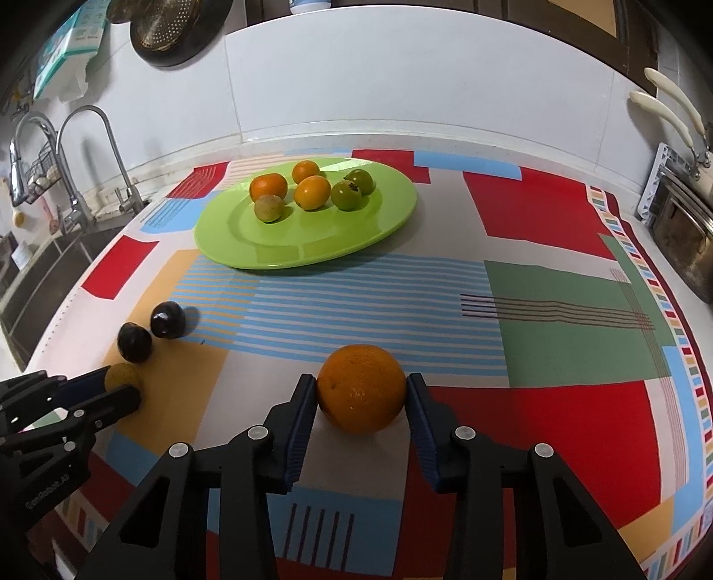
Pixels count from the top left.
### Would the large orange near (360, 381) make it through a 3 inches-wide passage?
Yep.

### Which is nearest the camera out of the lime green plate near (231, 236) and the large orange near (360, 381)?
The large orange.

